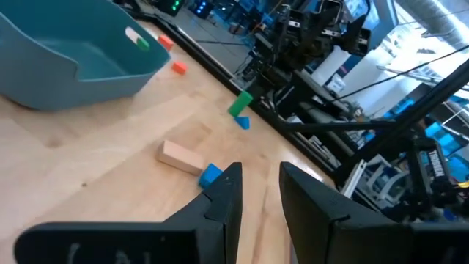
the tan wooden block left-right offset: 88 mm left.
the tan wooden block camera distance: 306 mm.
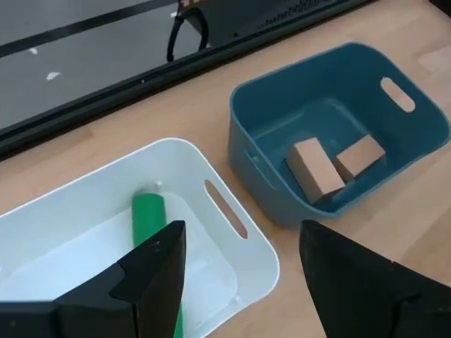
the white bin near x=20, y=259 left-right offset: 166 mm left.
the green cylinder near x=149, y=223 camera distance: 284 mm.
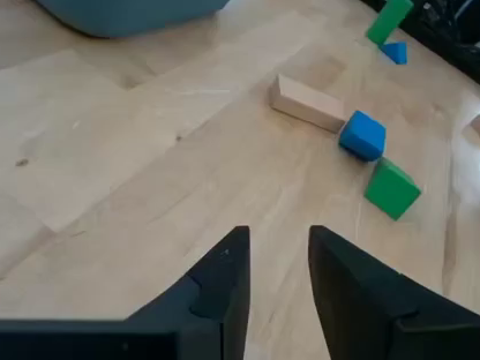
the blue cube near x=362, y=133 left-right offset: 81 mm right.
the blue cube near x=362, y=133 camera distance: 283 mm.
